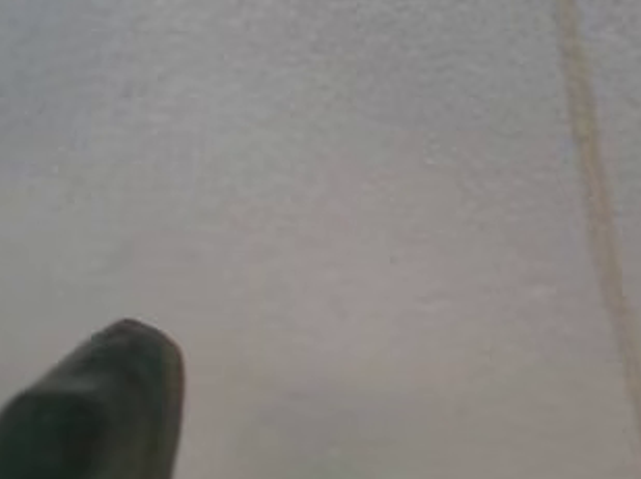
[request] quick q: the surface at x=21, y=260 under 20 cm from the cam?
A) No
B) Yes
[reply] A)
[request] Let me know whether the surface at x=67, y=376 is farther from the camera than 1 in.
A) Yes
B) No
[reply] A)
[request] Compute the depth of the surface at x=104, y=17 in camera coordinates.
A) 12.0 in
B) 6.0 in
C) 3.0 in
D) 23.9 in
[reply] A)
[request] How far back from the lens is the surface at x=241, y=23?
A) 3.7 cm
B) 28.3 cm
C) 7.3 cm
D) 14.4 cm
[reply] B)
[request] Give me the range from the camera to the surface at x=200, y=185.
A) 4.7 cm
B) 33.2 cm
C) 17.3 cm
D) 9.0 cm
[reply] B)
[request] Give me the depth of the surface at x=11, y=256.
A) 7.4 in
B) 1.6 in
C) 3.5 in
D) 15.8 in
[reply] D)
